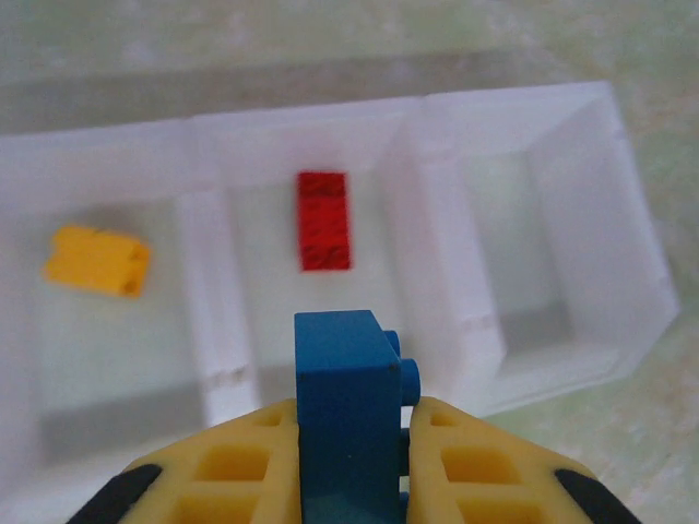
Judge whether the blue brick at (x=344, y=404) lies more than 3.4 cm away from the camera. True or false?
True.

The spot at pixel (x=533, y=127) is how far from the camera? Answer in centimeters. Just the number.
27.6

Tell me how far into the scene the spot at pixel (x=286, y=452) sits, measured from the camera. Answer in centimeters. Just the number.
6.8

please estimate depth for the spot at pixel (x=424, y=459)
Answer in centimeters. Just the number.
6.6

